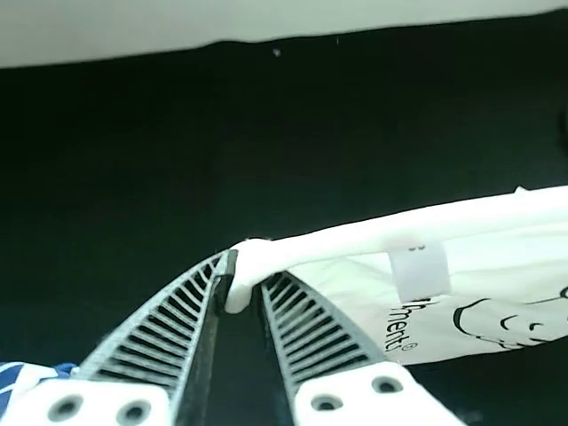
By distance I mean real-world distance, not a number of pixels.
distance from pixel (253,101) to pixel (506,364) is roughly 38 centimetres
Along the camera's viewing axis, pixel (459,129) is 45 centimetres out.
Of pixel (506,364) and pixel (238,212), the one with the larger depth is pixel (238,212).
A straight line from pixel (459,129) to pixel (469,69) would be 9 centimetres long.
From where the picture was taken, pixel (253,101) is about 50 centimetres away.
